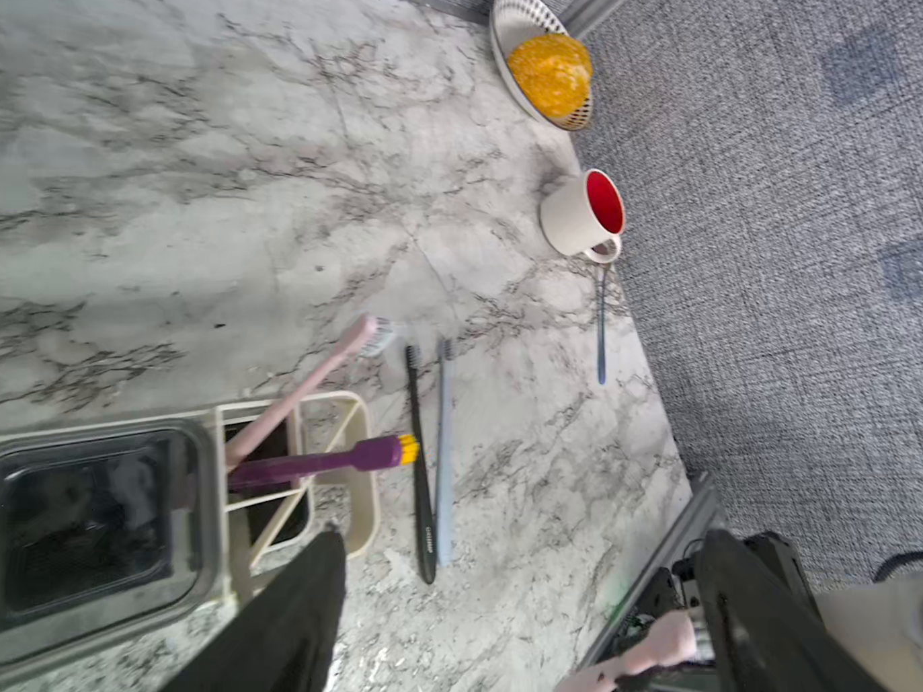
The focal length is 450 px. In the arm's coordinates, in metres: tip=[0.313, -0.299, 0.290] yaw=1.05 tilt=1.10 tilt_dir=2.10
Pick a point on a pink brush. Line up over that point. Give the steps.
Pink brush: at (673, 626)
Spot straight below the gripper: (252, 529)
Gap right in the image ≈ 0.112 m
Gap up in the image ≈ -0.031 m
Image right, in the arm's axes = (cos(yaw), sin(yaw)) = (cos(1.05), sin(1.05)) = (0.498, 0.867)
Image up, in the arm's axes = (-sin(yaw), cos(yaw)) = (-0.867, 0.498)
Move = gap right × image right + gap up × image up = 0.112 × (0.498, 0.867) + (-0.031) × (-0.867, 0.498) = (0.083, 0.082) m
New position = tip + move = (0.313, -0.299) + (0.083, 0.082) = (0.396, -0.217) m
Length of the move = √(0.083² + 0.082²) = 0.117 m
Lined up before moving (within 0.02 m)? 0.117 ≥ 0.02, so no
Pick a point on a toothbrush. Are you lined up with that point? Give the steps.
Toothbrush: at (382, 452)
Spot straight below the gripper: (252, 529)
Gap right in the image ≈ 0.019 m
Gap up in the image ≈ 0.027 m
Image right, in the arm's axes = (cos(yaw), sin(yaw)) = (cos(1.05), sin(1.05)) = (0.498, 0.867)
Image up, in the arm's axes = (-sin(yaw), cos(yaw)) = (-0.867, 0.498)
Move = gap right × image right + gap up × image up = 0.019 × (0.498, 0.867) + 0.027 × (-0.867, 0.498) = (-0.014, 0.030) m
New position = tip + move = (0.313, -0.299) + (-0.014, 0.030) = (0.299, -0.269) m
Length of the move = √((-0.014)² + 0.030²) = 0.033 m
Lined up (within 0.02 m)? 0.033 ≥ 0.02, so no
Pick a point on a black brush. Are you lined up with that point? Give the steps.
Black brush: at (427, 550)
Spot straight below the gripper: (252, 529)
Gap right in the image ≈ 0.161 m
Gap up in the image ≈ -0.021 m
Image right, in the arm's axes = (cos(yaw), sin(yaw)) = (cos(1.05), sin(1.05)) = (0.498, 0.867)
Image up, in the arm's axes = (-sin(yaw), cos(yaw)) = (-0.867, 0.498)
Move = gap right × image right + gap up × image up = 0.161 × (0.498, 0.867) + (-0.021) × (-0.867, 0.498) = (0.098, 0.129) m
New position = tip + move = (0.313, -0.299) + (0.098, 0.129) = (0.411, -0.170) m
Length of the move = √(0.098² + 0.129²) = 0.162 m
Lined up (within 0.02 m)? 0.162 ≥ 0.02, so no
